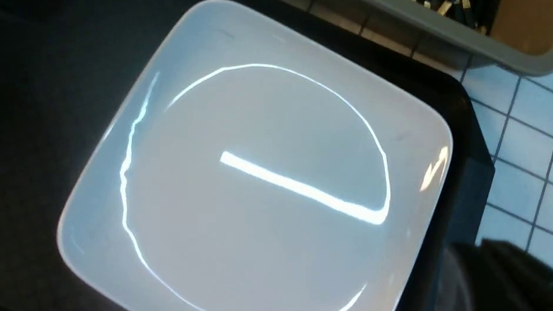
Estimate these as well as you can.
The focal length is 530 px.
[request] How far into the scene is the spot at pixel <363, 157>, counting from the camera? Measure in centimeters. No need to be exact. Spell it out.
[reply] Forty-one centimetres.
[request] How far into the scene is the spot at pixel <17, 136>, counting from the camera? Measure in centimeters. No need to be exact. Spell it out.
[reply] Thirty-nine centimetres.
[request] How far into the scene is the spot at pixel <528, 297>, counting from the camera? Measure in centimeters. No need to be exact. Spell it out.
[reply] Nine centimetres.
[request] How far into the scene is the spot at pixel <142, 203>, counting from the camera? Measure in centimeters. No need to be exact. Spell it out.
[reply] Thirty-nine centimetres.
